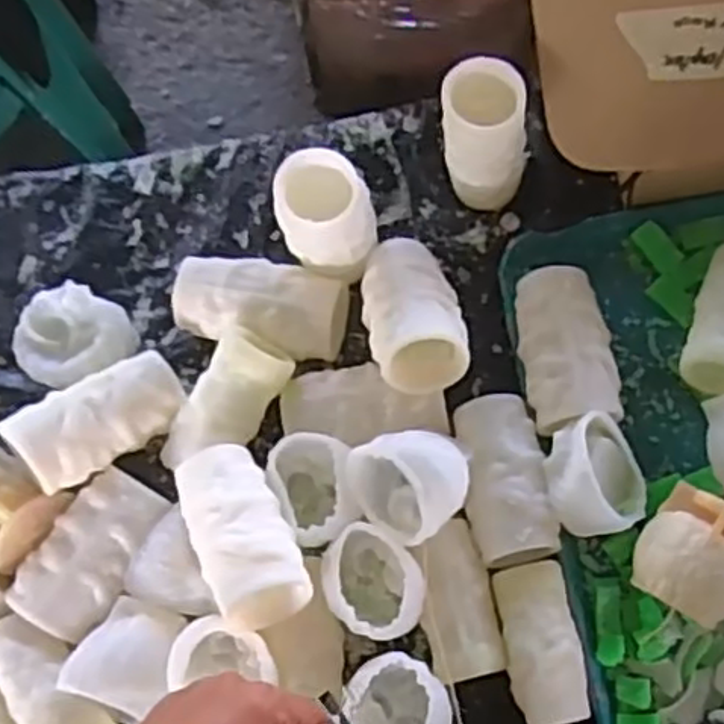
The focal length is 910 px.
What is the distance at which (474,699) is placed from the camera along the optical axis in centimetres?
62.2

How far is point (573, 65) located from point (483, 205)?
0.121 meters

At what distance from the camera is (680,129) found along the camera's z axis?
664mm

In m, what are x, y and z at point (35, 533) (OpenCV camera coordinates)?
(-0.222, 0.123, 0.670)

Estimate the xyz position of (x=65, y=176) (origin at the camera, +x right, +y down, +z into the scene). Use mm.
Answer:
(-227, -140, 805)

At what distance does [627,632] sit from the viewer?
0.618m

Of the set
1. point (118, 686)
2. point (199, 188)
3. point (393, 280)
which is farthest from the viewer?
point (199, 188)

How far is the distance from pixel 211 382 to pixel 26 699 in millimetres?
245

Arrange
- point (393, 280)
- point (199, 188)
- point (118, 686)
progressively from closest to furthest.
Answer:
point (118, 686), point (393, 280), point (199, 188)

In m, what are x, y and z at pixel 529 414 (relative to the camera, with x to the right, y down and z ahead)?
(0.124, 0.039, 0.662)

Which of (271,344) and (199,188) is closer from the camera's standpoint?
(271,344)

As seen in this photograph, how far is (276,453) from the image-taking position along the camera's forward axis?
0.653m

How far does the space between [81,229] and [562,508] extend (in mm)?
439

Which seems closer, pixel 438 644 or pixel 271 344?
pixel 438 644

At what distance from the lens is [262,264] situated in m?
0.712

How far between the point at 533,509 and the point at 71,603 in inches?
12.76

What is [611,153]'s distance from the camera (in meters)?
0.679

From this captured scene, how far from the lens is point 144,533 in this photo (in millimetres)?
660

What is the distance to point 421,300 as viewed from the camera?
2.133ft

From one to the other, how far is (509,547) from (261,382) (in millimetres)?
212

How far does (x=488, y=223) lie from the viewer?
0.743 meters

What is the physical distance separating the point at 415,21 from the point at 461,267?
0.795 meters
